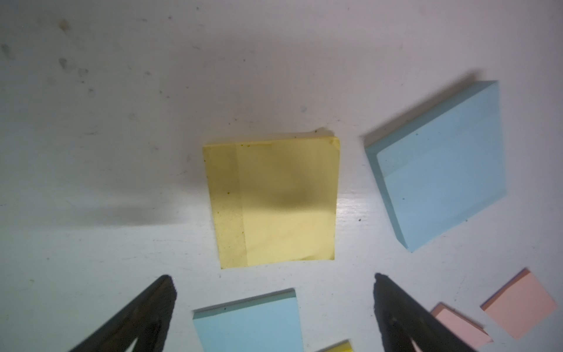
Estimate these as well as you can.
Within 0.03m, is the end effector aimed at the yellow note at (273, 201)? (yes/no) yes
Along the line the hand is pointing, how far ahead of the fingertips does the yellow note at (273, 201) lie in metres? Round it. roughly 0.04m
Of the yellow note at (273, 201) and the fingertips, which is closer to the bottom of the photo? the fingertips
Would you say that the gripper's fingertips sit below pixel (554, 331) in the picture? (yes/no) no
